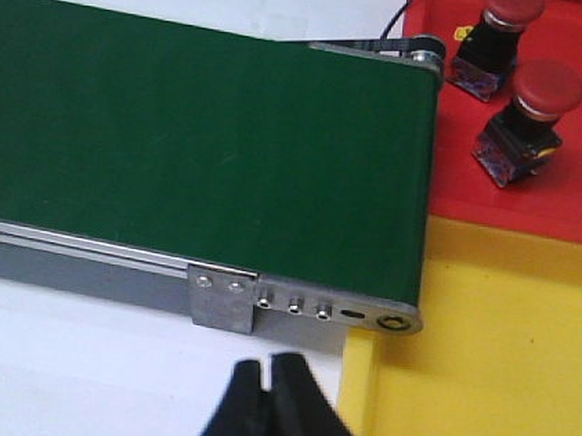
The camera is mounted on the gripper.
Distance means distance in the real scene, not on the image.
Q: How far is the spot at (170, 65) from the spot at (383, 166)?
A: 13.1 centimetres.
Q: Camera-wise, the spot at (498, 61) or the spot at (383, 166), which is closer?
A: The spot at (383, 166).
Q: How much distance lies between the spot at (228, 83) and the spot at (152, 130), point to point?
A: 5.2 centimetres.
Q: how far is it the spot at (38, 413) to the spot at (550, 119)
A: 31.6 centimetres.
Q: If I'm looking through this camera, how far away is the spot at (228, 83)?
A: 37.7 centimetres.
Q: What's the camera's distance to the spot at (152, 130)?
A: 35.6 centimetres.
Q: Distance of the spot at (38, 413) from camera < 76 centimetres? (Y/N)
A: Y.
